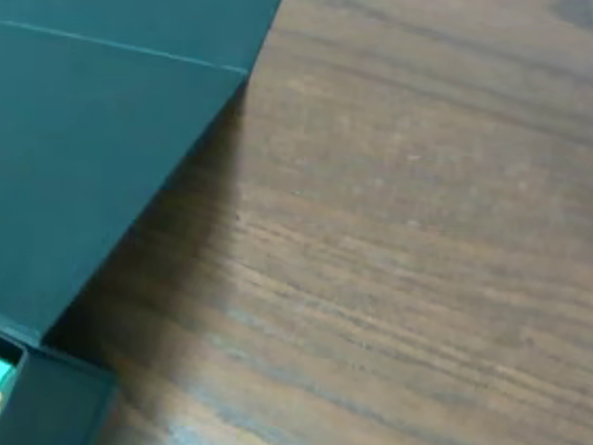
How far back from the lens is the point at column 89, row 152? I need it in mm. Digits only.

315

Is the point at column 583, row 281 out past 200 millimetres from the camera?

yes

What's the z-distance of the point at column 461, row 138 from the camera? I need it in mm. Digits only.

330

